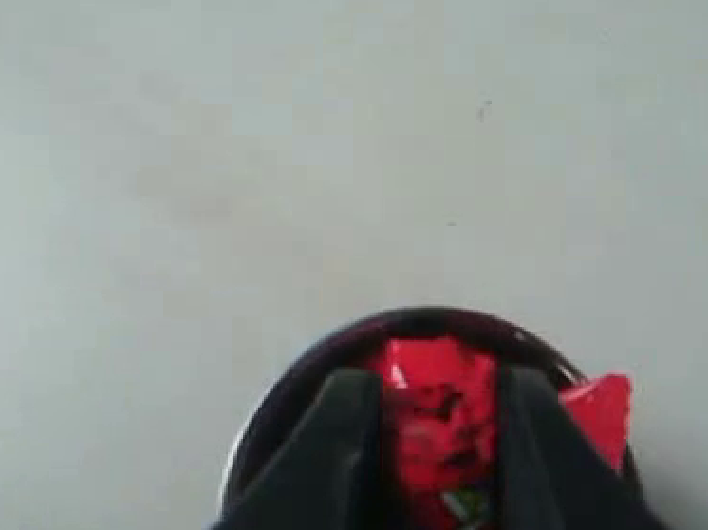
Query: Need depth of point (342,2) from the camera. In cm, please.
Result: 26.5 centimeters
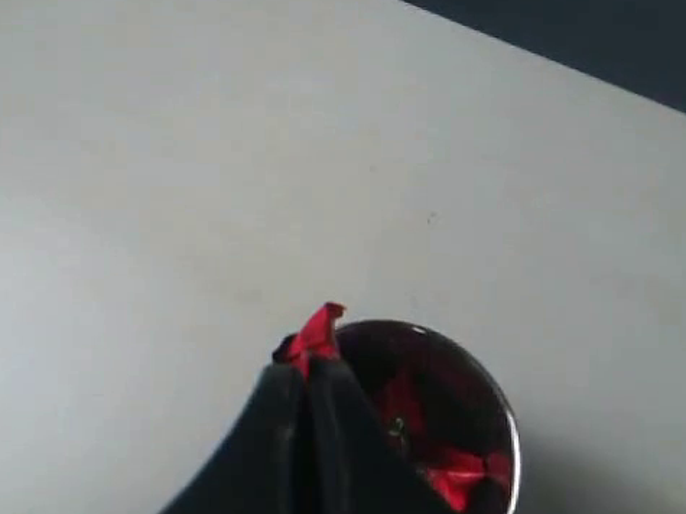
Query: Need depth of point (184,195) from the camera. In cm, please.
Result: 30.9 centimeters
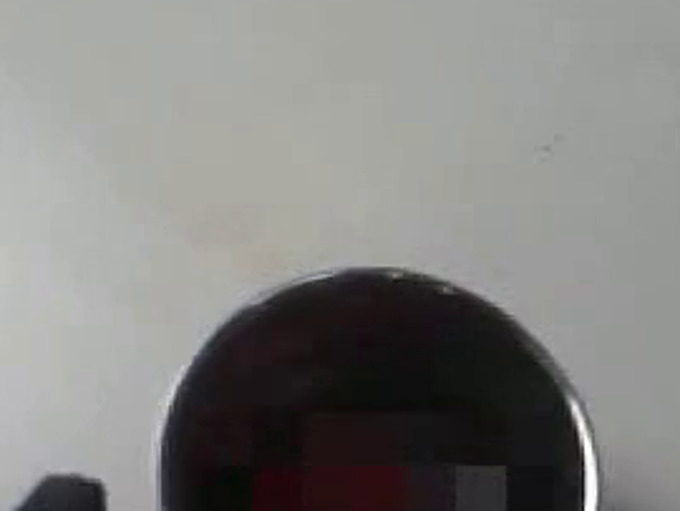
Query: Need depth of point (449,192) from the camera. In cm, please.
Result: 28.5 centimeters
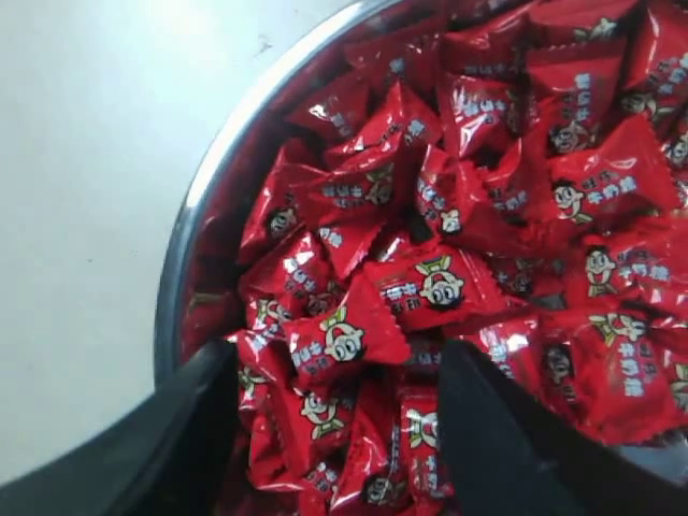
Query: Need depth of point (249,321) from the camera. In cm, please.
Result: 18.1 centimeters
